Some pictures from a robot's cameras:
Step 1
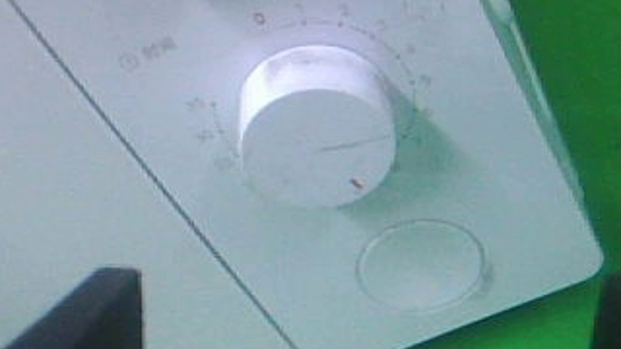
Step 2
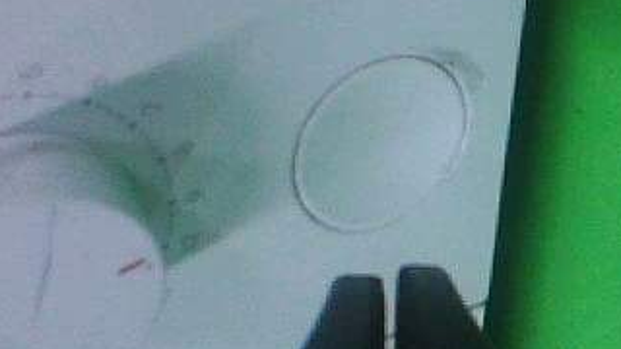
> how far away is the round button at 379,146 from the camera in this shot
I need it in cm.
16.6 cm
